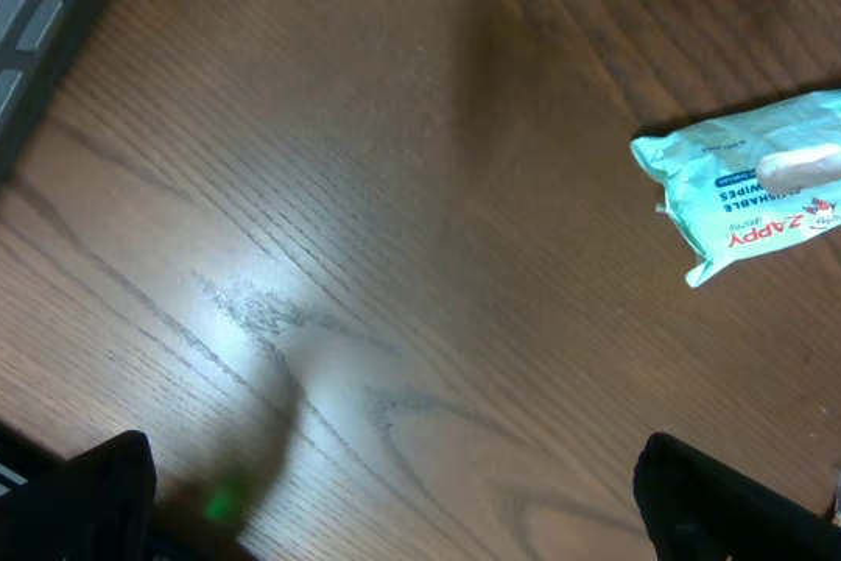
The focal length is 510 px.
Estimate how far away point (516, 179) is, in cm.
27.6
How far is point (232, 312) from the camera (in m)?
0.30
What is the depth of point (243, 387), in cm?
31.3
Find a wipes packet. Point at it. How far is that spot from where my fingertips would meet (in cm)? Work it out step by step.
Where the fingertips would meet: at (387, 460), depth: about 9.5 cm
Wipes packet: at (799, 141), depth: about 24.0 cm
Forward = object depth - fingertip depth = 24.0 - 9.5 = 14.5 cm
Right of the fingertips: about 19.6 cm
Down from the fingertips: about -10.1 cm
Total distance = sqrt(forward^2 + right^2 + down^2) = sqrt(14.5^2 + 19.6^2 + (-10.1)^2) = 26.4 cm
